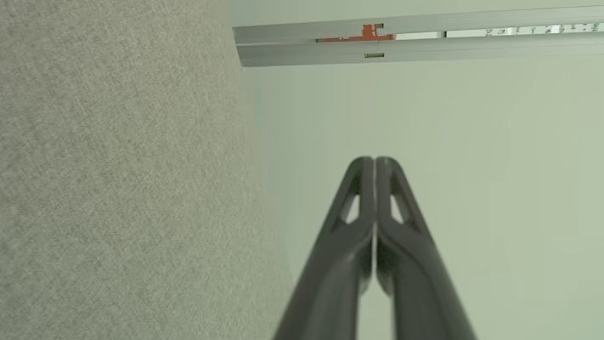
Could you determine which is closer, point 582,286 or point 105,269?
point 105,269

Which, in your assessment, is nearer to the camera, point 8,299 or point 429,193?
point 8,299

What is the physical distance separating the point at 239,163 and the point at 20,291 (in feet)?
0.751

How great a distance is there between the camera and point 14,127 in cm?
17.7

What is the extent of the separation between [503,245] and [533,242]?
0.229 ft

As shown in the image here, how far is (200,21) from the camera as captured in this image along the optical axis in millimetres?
327

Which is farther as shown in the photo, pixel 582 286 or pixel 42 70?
pixel 582 286

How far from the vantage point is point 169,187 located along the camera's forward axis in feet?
0.913

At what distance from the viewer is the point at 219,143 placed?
35.2 centimetres

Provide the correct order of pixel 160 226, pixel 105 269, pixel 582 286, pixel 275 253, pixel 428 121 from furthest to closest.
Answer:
pixel 582 286
pixel 428 121
pixel 275 253
pixel 160 226
pixel 105 269

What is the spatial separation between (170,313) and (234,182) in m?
0.132

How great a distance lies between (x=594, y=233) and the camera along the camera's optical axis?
878 millimetres

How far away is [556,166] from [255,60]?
641mm

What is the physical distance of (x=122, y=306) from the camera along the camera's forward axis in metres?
0.237

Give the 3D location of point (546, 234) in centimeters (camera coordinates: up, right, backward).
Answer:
(-15.2, 57.2, -90.0)

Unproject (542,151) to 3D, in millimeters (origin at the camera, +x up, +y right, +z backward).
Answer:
(36, 488, -776)

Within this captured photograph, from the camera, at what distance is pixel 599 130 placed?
2.384 ft

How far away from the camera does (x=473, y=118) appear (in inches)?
29.91

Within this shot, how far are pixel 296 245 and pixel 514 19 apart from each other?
2.290ft

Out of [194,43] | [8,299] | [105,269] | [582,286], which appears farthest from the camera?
[582,286]

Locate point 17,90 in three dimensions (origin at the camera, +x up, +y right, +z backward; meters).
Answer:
(0.032, -0.112, -0.177)

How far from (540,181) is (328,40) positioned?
535 millimetres

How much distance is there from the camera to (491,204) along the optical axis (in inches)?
34.44
